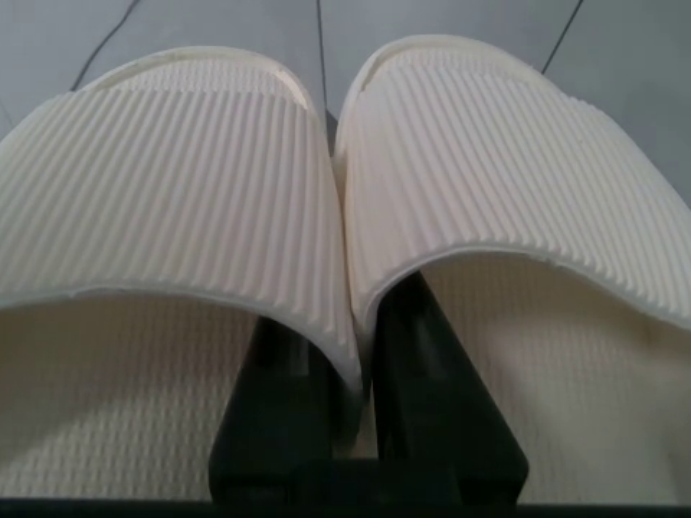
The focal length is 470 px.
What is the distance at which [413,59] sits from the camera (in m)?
0.163

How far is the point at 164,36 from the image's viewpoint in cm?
91.9

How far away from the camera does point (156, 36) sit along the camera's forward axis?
3.020ft

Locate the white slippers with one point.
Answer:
(138,202)

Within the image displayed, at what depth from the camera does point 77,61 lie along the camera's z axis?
920 mm
